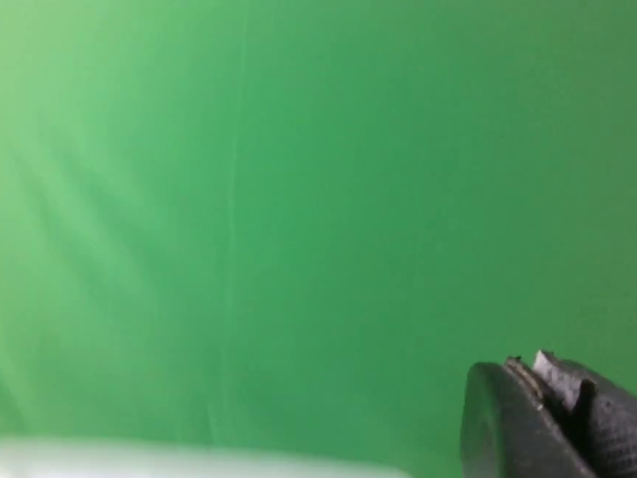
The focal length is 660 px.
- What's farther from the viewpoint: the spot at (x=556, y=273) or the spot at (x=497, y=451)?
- The spot at (x=556, y=273) is deeper.
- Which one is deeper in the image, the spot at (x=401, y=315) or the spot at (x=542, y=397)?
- Probably the spot at (x=401, y=315).
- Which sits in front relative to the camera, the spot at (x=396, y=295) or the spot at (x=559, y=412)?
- I'd say the spot at (x=559, y=412).
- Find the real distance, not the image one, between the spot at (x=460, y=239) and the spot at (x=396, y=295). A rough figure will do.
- I get 5 centimetres.
